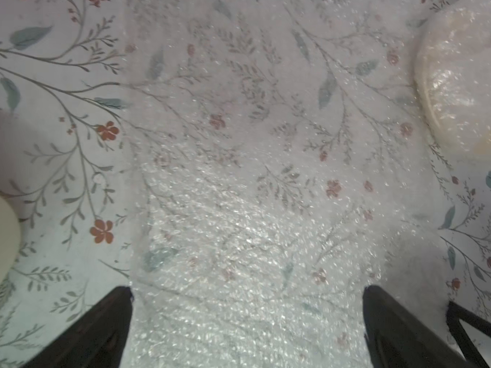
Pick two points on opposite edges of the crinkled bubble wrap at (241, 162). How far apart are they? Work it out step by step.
Physical span: about 28.3 cm
Opposite edges: (138, 162), (428, 162)
Span in the image = 428 - 138 = 290 px
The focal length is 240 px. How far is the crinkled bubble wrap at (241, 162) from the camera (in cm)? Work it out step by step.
Depth = focal length * physical span / span in the image = 240 * 28.3 / 290 = 23.4 cm
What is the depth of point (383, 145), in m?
0.247
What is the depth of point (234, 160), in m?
0.217
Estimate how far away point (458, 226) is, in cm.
25.8
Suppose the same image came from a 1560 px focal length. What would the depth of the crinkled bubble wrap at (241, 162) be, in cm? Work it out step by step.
Depth = focal length * physical span / span in the image = 1560 * 28.3 / 290 = 152.2 cm
